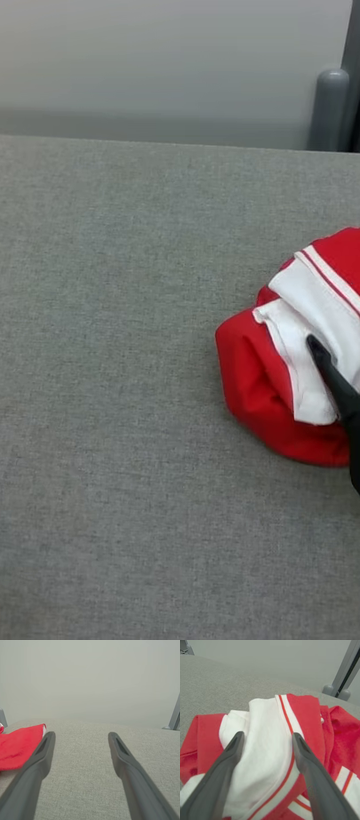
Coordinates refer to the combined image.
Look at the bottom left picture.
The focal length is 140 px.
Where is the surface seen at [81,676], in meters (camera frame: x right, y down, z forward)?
(-0.037, -0.255, 0.651)

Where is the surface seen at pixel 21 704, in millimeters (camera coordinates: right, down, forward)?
(-400, -149, 793)

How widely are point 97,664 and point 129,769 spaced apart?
62.5 centimetres

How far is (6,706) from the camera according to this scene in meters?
0.820

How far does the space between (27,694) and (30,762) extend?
30.55 inches

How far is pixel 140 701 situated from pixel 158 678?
0.120 metres

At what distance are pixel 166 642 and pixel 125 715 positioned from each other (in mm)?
346

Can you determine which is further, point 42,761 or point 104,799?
point 104,799

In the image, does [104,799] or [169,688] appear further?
[169,688]

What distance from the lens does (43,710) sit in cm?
78.5

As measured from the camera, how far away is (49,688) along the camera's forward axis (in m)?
0.713

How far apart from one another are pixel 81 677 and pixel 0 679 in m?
0.464

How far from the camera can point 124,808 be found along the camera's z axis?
0.195m

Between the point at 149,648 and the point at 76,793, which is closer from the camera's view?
the point at 76,793

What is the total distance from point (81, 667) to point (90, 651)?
0.076 m

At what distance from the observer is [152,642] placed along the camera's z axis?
1.762 feet

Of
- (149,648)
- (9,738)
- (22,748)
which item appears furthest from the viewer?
(149,648)

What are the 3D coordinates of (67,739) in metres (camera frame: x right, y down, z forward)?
(-0.055, 0.024, 0.343)

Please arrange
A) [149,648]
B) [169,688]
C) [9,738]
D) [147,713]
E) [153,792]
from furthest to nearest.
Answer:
[147,713] → [169,688] → [149,648] → [9,738] → [153,792]

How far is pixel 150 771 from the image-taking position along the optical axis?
0.829 ft

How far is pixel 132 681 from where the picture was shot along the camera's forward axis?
621 mm

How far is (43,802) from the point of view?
0.657 ft

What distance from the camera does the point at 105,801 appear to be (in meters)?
0.203
